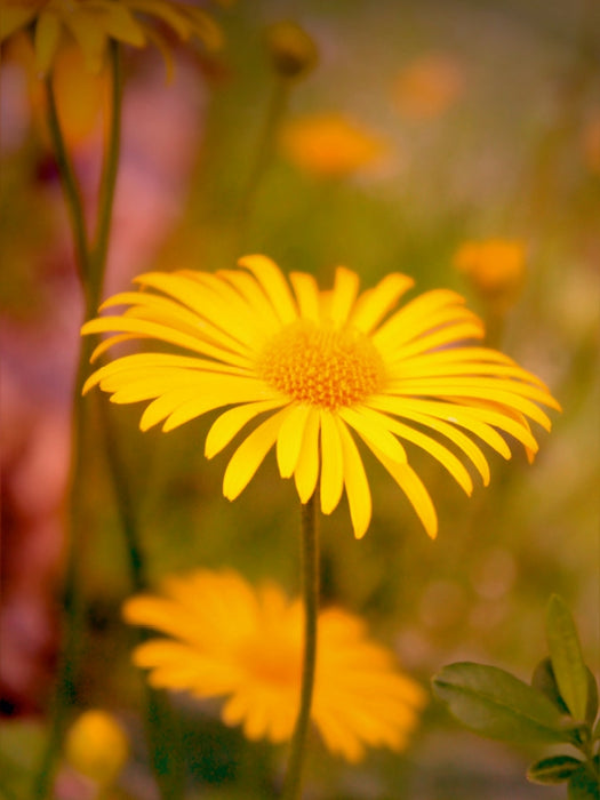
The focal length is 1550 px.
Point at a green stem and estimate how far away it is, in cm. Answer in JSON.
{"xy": [309, 646], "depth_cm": 18.3}
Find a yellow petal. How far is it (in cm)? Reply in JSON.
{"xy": [161, 336], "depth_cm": 18.9}
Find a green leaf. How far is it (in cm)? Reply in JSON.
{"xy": [500, 704], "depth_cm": 17.0}
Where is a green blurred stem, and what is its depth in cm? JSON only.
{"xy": [108, 184], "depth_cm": 20.2}
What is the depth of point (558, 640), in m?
0.17
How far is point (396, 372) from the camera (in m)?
0.21
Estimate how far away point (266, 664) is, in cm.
23.7
